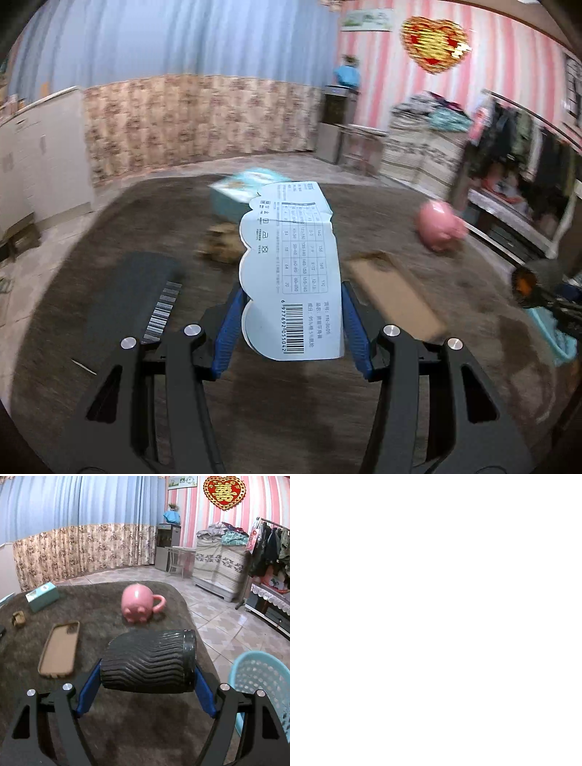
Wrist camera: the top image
Before the grasp: does the pale blue cardboard tag at (292, 263) fit within a 0.1 metres grip aperture? (yes/no) Answer: yes
